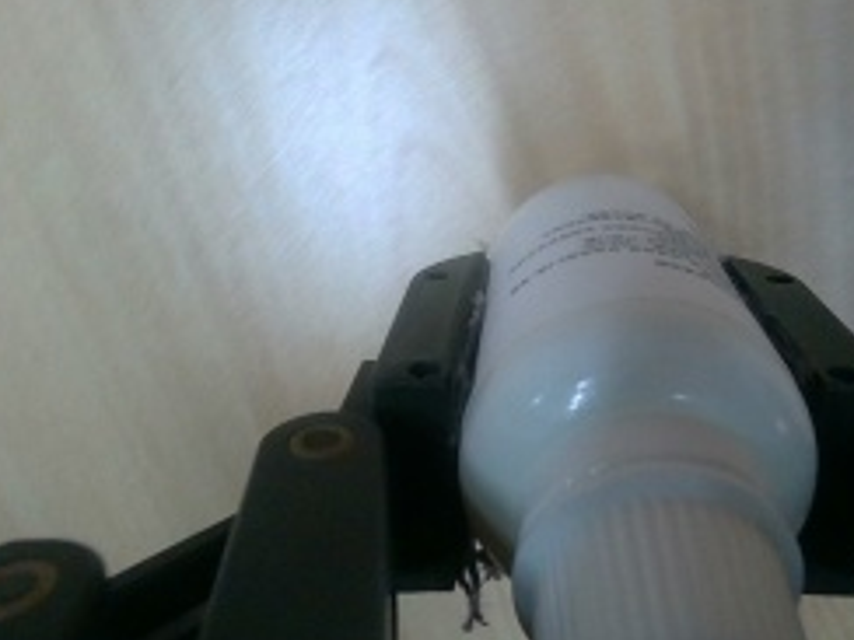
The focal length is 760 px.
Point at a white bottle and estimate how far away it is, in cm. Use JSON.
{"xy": [642, 463], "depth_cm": 6.3}
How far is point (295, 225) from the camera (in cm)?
13.3
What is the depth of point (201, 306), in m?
0.14
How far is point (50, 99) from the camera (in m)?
0.13
